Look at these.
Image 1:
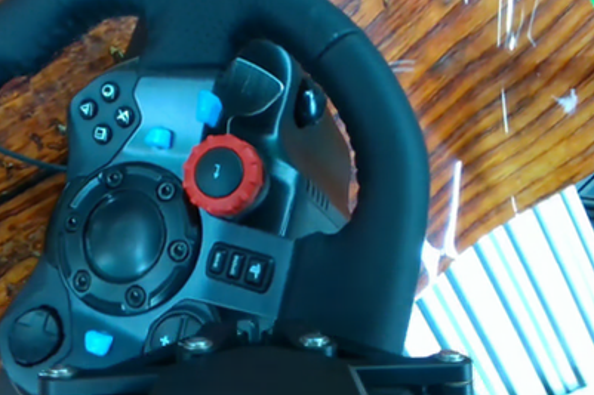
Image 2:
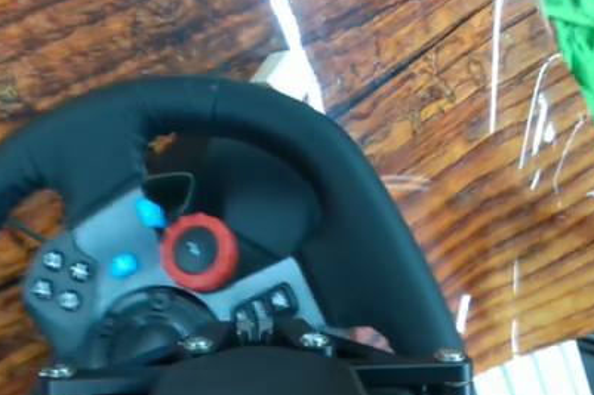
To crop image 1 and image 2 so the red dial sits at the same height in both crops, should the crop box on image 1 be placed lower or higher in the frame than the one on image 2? higher
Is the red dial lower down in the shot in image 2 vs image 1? yes
